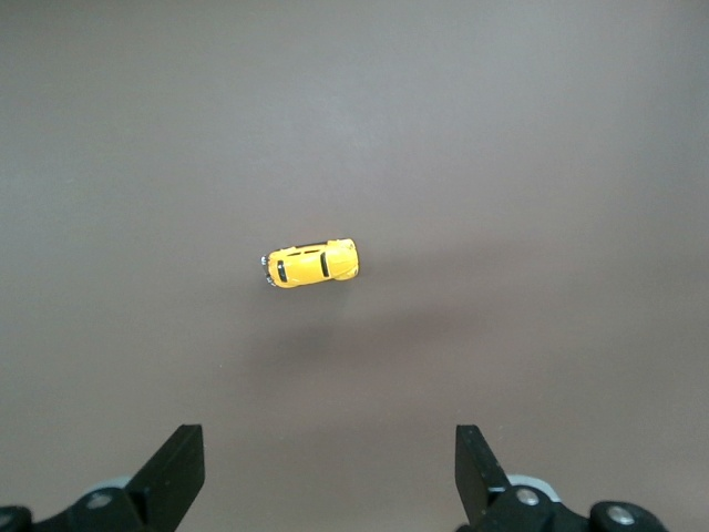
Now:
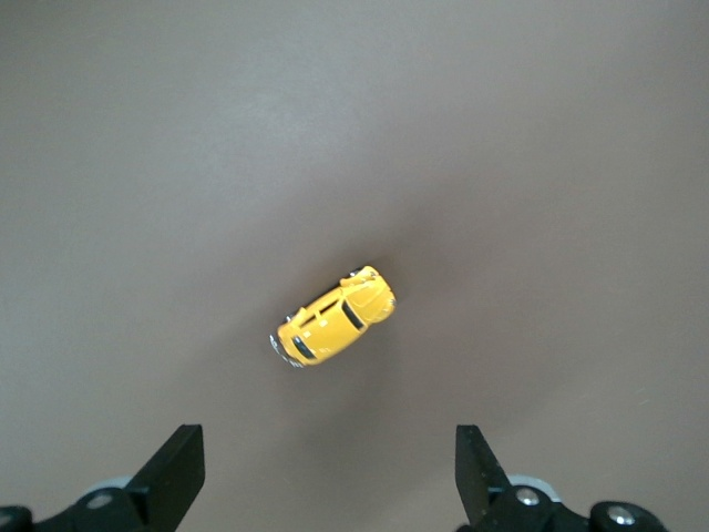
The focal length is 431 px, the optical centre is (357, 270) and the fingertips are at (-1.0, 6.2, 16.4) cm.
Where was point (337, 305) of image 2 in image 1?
[317, 253]
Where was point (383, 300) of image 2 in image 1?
[350, 266]
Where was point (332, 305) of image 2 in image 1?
[315, 251]
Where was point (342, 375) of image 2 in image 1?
[299, 307]
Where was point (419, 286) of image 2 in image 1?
[378, 270]
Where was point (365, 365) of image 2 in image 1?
[316, 308]
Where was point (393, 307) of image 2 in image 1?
[354, 275]
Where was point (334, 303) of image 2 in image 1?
[316, 250]
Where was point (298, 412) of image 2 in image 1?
[259, 321]
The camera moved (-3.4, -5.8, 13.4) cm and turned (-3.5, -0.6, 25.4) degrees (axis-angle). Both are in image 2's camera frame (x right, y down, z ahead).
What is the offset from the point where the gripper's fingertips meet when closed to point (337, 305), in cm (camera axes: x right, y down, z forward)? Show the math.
In image 1: (317, 253)
Lens distortion: small
Without the rotation = (317, 253) rotated by (3.5, 0.6, -25.4) degrees = (312, 245)
Parallax in y = 245 - 305 = -60 px
Pixels from centre = 245 - 270 = -25 px
Depth = (focal length * move down - pixels from centre * move ahead) / parallax = (431 * (-5.8) - (-25) * 13.4) / (-60) = (-2499.8 - (-335)) / (-60) = -2164.8 / (-60) = 36.1 cm
Right of the camera = (x - centre x) * depth / focal length = (337 - 357) * 36.1 / 431 = -1.7 cm
Down from the camera = (y - centre y) * depth / focal length = (305 - 270) * 36.1 / 431 = 2.9 cm
Offset = (right, down, depth) - fingertips = (-1.7, 2.9, 36.1) - (-1.0, 6.2, 16.4) = (-0.7, -3.3, 19.7) cm
Between the fingers? no
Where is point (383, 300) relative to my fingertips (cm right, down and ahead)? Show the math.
In image 1: (350, 266)
Lens distortion: small
Without the rotation = (350, 266) rotated by (3.5, 0.6, -25.4) degrees = (348, 243)
Parallax in y = 243 - 300 = -57 px
Pixels from centre = 243 - 270 = -27 px
Depth = (focal length * move down - pixels from centre * move ahead) / parallax = (431 * (-5.8) - (-27) * 13.4) / (-57) = (-2499.8 - (-361.8)) / (-57) = -2138 / (-57) = 37.5 cm
Right of the camera = (x - centre x) * depth / focal length = (383 - 357) * 37.5 / 431 = 2.3 cm
Down from the camera = (y - centre y) * depth / focal length = (300 - 270) * 37.5 / 431 = 2.6 cm
Offset = (right, down, depth) - fingertips = (2.3, 2.6, 37.5) - (-1.0, 6.2, 16.4) = (3.3, -3.6, 21.1) cm
Between the fingers? no
